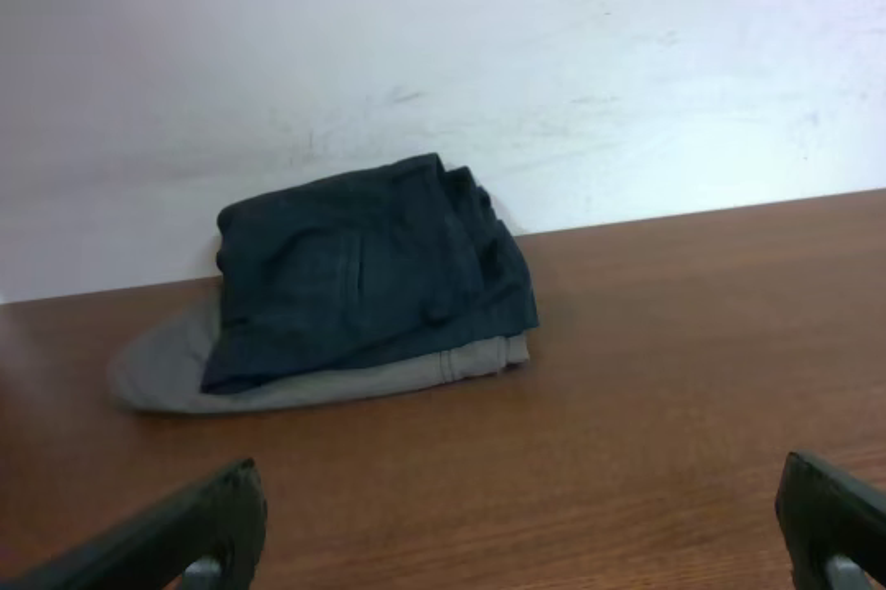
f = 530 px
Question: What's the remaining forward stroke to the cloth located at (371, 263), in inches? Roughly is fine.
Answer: It's 13 in.

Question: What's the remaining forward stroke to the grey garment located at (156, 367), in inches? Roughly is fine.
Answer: It's 10 in.

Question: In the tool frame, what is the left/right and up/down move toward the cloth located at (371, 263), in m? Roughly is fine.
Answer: It's 0.13 m left and 0.10 m down.

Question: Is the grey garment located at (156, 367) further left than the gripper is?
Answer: yep

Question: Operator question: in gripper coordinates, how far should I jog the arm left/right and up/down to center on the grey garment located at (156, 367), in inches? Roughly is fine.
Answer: Move 11 in left and 6 in down.

